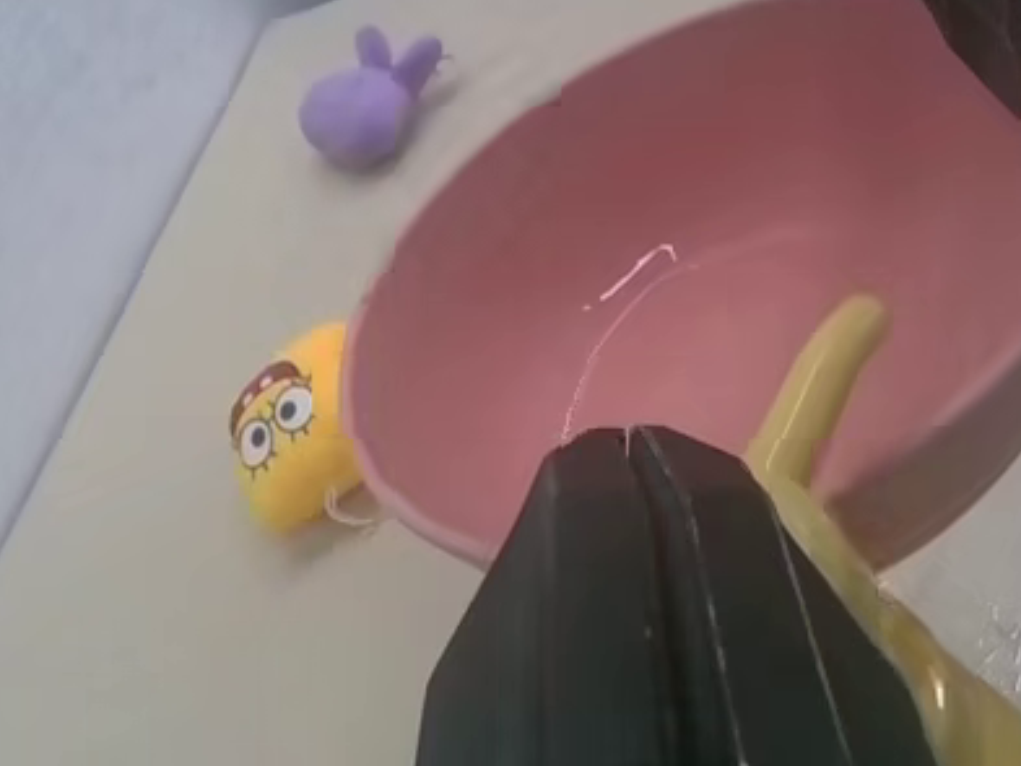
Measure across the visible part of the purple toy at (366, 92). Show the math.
True size ≈ 8.1 cm
Edge pixels: (332, 162), (389, 49)
Size in pixels = √((389 - 332)² + (162 - 49)²) = 127 px
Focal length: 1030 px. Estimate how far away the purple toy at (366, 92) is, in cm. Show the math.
Distance = focal length · true size / size in pixels = 1030 · 8.1 / 127 = 65.7 cm
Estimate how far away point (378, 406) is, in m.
0.20
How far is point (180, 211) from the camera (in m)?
0.76
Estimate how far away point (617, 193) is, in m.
0.22
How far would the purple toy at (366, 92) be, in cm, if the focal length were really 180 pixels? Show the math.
Distance = focal length · true size / size in pixels = 180 · 8.1 / 127 = 11.5 cm
